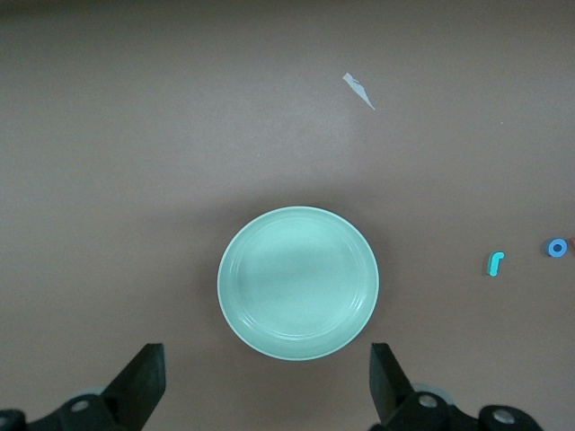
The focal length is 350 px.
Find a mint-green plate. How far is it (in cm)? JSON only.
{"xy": [298, 278], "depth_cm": 44.8}
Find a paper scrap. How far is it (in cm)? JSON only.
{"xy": [348, 78], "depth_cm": 41.2}
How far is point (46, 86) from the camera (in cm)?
40.5
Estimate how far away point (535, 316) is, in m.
0.469
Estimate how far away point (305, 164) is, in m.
0.428
